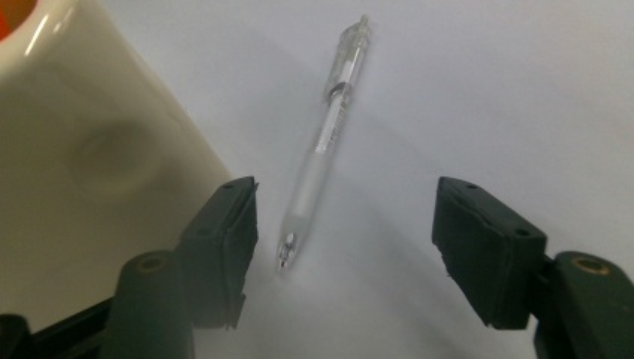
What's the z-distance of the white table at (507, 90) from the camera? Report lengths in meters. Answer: Looks like 0.162 meters.
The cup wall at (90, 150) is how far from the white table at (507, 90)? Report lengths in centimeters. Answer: Just about 17.7 centimeters.
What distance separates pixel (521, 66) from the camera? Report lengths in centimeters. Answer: That's 16.7 centimeters.
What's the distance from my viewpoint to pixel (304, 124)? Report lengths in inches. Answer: Around 6.7 inches.
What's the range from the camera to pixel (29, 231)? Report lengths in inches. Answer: Roughly 2.6 inches from the viewpoint.
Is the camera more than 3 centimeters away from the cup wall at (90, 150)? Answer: yes
